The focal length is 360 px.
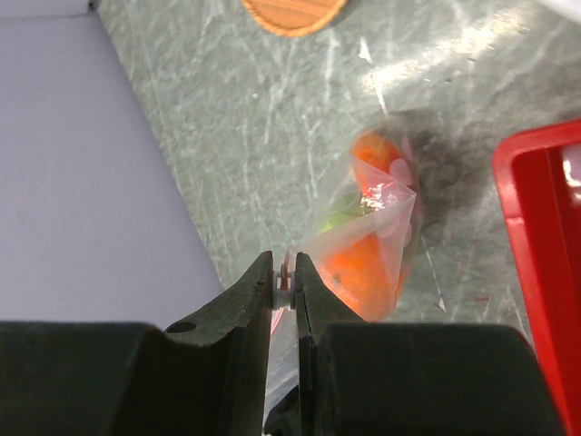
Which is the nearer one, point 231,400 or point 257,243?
point 231,400

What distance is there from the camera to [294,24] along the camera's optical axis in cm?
37.7

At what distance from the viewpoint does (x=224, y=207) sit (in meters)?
0.65

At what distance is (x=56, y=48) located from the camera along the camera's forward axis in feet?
2.16

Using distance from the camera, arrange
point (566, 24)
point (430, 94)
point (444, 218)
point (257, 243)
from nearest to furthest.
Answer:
point (566, 24)
point (430, 94)
point (444, 218)
point (257, 243)

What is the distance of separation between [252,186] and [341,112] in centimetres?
21.7

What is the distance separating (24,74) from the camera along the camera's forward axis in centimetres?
62.2

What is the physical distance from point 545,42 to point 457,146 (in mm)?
103

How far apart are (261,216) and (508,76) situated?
15.59 inches

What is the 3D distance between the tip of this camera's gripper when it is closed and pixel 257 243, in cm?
48.6

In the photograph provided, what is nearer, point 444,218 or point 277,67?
point 444,218

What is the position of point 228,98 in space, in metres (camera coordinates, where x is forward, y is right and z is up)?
(0.521, -0.101, 0.172)

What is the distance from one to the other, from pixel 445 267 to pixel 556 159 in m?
0.16

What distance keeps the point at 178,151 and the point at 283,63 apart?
1.084 feet

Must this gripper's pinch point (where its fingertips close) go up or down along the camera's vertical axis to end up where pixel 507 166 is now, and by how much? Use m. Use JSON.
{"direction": "up", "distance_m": 0.052}

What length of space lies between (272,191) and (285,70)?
17.8 centimetres

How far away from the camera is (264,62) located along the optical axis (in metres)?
0.45

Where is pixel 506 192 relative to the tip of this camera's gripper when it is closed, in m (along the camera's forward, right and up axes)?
(0.100, 0.152, 0.035)

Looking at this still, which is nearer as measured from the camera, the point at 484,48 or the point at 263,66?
the point at 484,48

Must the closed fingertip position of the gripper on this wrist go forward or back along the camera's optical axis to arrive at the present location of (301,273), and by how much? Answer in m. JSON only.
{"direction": "back", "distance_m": 0.034}

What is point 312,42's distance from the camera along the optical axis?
392 mm

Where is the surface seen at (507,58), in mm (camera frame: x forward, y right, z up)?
(282, 168, 126)

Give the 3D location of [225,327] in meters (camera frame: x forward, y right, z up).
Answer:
(0.073, -0.015, -0.023)

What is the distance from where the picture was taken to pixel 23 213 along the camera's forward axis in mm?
598

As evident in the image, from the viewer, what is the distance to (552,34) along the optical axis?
259 mm

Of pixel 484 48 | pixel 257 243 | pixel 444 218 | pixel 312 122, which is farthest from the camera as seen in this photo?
pixel 257 243

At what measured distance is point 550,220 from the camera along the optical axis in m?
0.29
